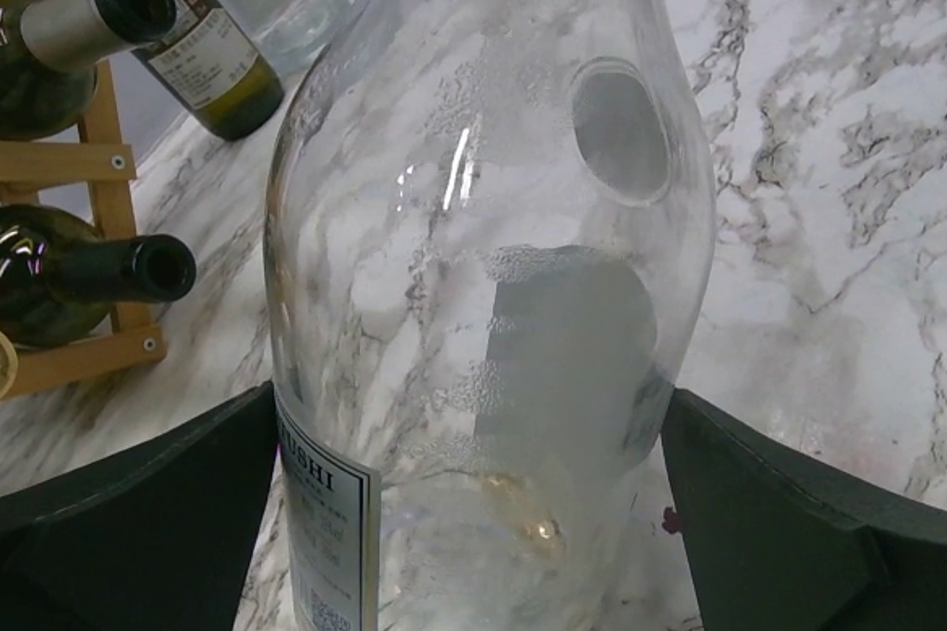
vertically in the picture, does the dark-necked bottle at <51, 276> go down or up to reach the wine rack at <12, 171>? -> up
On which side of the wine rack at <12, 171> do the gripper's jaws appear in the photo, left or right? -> right
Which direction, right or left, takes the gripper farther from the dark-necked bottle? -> right
